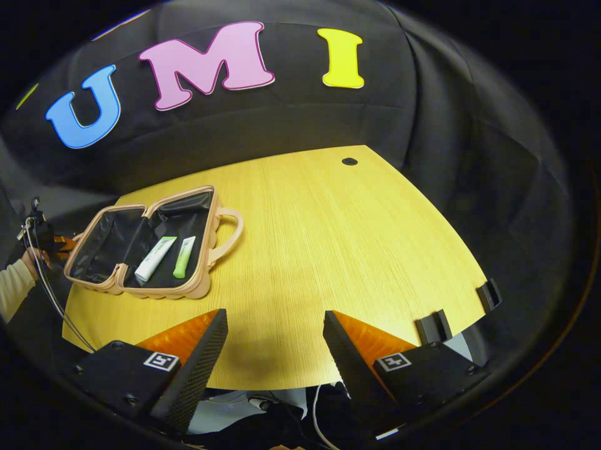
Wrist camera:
### What's the camera depth reading for the table @ (345,249)?
Approx. 41.7 centimeters

### How far from the camera would you say the spot at pixel (219,147) is?
Approx. 59.8 centimeters

### What is the distance between the open suitcase @ (144,240) and the table @ (345,249), measured point to point?
Approx. 49.3 centimeters

